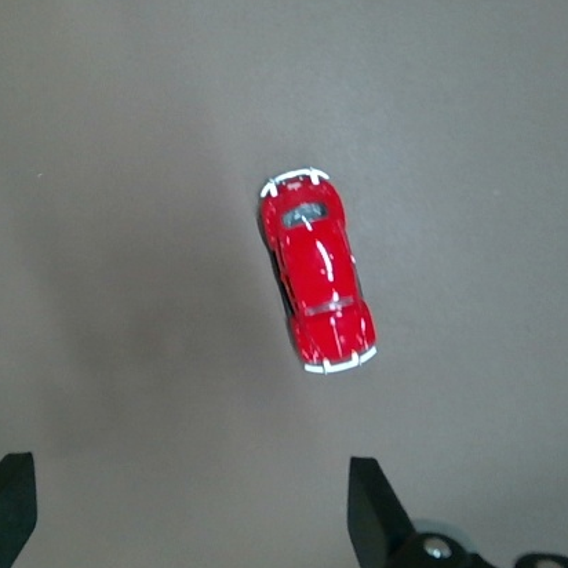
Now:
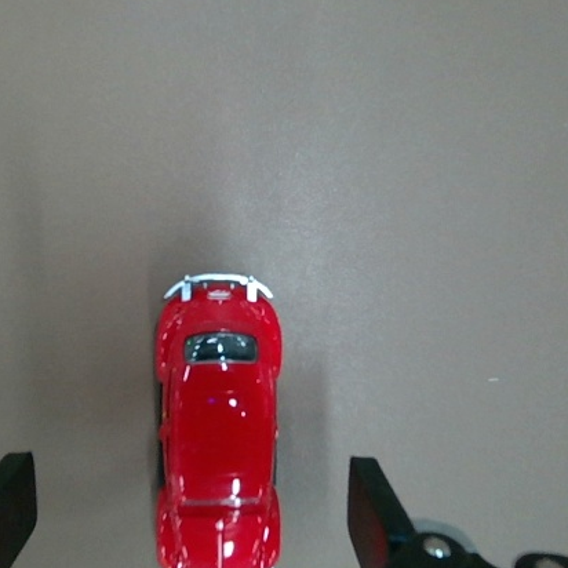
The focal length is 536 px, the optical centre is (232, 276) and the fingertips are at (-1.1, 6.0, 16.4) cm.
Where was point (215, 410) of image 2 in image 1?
[311, 254]
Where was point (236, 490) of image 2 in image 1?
[336, 298]
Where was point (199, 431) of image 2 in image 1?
[305, 270]
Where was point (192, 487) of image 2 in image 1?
[310, 303]
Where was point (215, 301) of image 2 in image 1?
[293, 189]
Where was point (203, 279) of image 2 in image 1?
[281, 179]
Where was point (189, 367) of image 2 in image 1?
[288, 235]
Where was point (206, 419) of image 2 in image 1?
[307, 261]
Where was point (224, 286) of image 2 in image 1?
[295, 179]
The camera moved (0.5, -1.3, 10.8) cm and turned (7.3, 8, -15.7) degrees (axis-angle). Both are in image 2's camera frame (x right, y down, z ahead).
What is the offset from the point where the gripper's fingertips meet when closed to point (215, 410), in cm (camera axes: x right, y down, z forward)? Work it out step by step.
In image 1: (311, 254)
Lens distortion: small
Corrected for the turn = (311, 254) rotated by (-7.3, -8, 15.7) degrees = (230, 333)
Shift in y = 333 - 410 = -77 px
Pixels from centre = 333 - 276 = 57 px
Depth = (focal length · move down - pixels from centre · move ahead) / shift = (536 · (-1.3) - 57 · 10.8) / (-77) = (-696.8 - 615.6) / (-77) = -1312.4 / (-77) = 17.0 cm
Right of the camera = (x - centre x) · depth / focal length = (215 - 232) · 17.0 / 536 = -0.5 cm
Down from the camera = (y - centre y) · depth / focal length = (410 - 276) · 17.0 / 536 = 4.2 cm
Offset = (right, down, depth) - fingertips = (-0.5, 4.2, 17.0) - (-1.1, 6.0, 16.4) = (0.6, -1.8, 0.6) cm
Is that point where the fingertips would close? maybe
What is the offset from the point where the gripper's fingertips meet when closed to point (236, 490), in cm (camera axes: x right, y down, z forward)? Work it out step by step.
In image 1: (336, 298)
Lens distortion: small
Corrected for the turn = (336, 298) rotated by (-7.3, -8, 15.7) degrees = (243, 383)
Shift in y = 383 - 490 = -107 px
Pixels from centre = 383 - 276 = 107 px
Depth = (focal length · move down - pixels from centre · move ahead) / shift = (536 · (-1.3) - 107 · 10.8) / (-107) = (-696.8 - 1155.6) / (-107) = -1852.4 / (-107) = 17.3 cm
Right of the camera = (x - centre x) · depth / focal length = (236 - 232) · 17.3 / 536 = 0.1 cm
Down from the camera = (y - centre y) · depth / focal length = (490 - 276) · 17.3 / 536 = 6.9 cm
Offset = (right, down, depth) - fingertips = (0.1, 6.9, 17.3) - (-1.1, 6.0, 16.4) = (1.2, 0.9, 0.9) cm
Is that point where the fingertips would close? maybe
